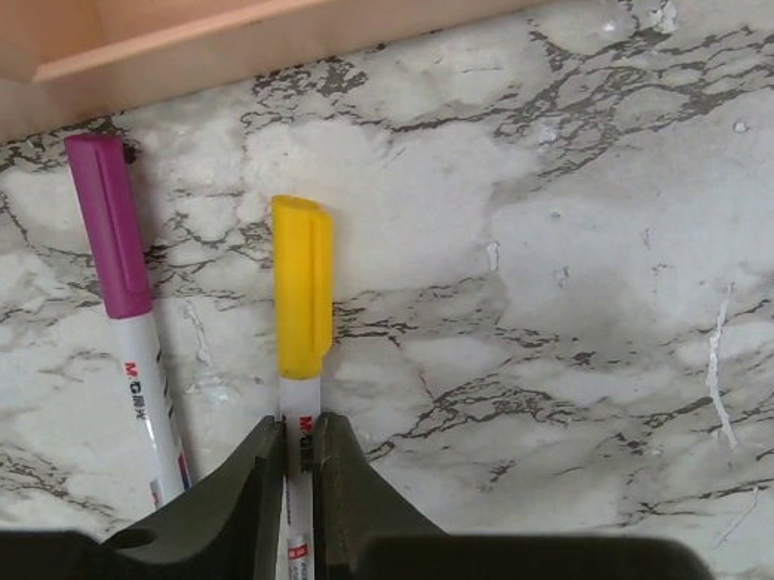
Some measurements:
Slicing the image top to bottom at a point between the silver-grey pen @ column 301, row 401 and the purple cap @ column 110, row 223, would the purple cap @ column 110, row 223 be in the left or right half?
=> left
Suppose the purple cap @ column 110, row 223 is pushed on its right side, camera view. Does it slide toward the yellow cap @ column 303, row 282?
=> no
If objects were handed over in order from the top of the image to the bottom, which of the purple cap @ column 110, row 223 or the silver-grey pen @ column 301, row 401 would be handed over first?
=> the purple cap
